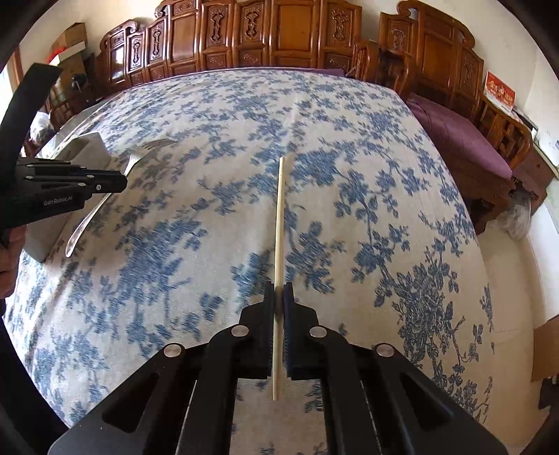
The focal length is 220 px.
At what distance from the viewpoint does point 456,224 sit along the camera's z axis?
7.03 inches

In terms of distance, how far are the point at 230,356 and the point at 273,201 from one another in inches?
5.73

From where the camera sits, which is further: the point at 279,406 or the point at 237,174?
the point at 237,174

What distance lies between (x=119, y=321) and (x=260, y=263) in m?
0.13

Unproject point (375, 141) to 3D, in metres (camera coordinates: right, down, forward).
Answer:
(0.135, -0.130, 0.256)

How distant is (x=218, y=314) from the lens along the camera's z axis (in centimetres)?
13.5

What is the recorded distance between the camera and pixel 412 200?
195 millimetres

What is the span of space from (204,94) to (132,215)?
0.34m

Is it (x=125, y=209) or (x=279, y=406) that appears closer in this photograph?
(x=279, y=406)

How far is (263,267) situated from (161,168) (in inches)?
7.16

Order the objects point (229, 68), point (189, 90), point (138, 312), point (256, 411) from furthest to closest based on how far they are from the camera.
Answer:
1. point (229, 68)
2. point (189, 90)
3. point (138, 312)
4. point (256, 411)

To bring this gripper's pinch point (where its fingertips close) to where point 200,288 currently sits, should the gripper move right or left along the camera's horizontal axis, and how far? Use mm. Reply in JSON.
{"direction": "left", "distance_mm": 57}

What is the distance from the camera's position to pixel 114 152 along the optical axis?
0.866ft

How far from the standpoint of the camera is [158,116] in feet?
1.07

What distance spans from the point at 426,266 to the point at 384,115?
0.31 meters

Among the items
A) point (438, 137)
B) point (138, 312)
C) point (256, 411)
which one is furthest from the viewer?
point (438, 137)

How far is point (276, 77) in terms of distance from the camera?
1.403 feet

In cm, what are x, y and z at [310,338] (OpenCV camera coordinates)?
(1.2, 3.9, 7.6)

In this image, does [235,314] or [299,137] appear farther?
[299,137]

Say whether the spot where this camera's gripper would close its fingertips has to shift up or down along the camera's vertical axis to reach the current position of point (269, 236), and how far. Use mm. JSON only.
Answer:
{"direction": "up", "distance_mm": 36}

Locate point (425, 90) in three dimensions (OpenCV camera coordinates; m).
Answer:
(0.817, -0.810, 0.772)

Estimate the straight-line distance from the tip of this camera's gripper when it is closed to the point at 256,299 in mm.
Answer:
21

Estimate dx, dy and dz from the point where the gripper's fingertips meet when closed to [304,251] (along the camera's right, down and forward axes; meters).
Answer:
(0.019, -0.025, 0.033)

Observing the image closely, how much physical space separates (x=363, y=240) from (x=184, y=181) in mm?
185

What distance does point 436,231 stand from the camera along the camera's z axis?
0.17 m

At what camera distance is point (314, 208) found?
18.6 cm

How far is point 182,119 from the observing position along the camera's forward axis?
11.81 inches
